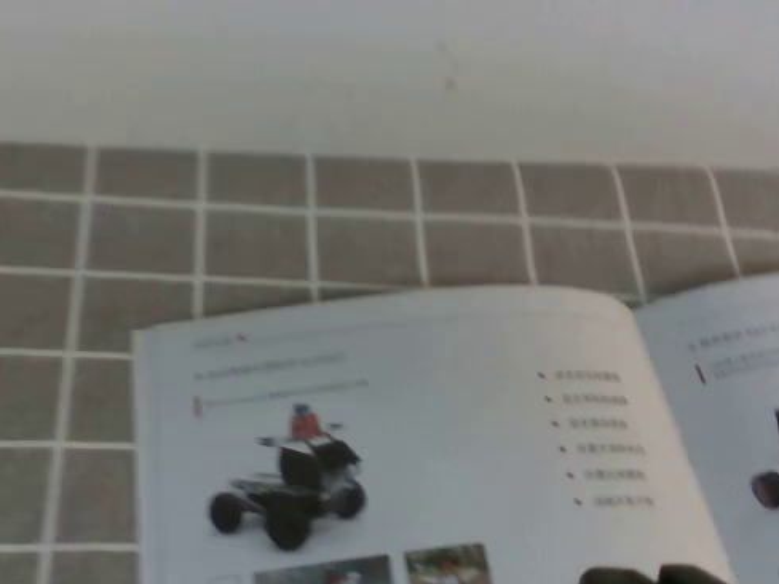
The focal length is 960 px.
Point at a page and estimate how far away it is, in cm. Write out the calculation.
Pixel: (447, 450)
Edge pixels: (141, 534), (710, 522)
Size in pixels = sqrt((710 - 141)**2 + (534 - 522)**2) = 569 px
Actual size ~ 22.4 cm
Distance = focal length * actual size / size in pixels = 960 * 22.4 / 569 = 37.8 cm
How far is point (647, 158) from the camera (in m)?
0.467
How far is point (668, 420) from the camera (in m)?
0.413
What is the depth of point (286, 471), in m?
0.375
